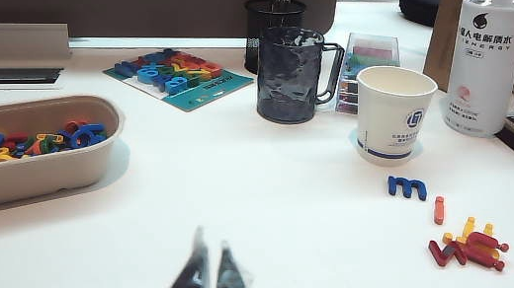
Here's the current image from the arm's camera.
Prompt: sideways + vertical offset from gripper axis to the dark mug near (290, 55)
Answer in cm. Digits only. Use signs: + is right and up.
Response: (4.0, -15.1)

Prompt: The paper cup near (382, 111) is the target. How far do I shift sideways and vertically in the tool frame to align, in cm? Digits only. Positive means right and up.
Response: (12.4, -16.7)

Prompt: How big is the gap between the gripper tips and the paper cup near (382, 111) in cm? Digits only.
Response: 35.8

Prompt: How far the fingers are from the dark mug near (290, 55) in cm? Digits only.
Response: 40.4

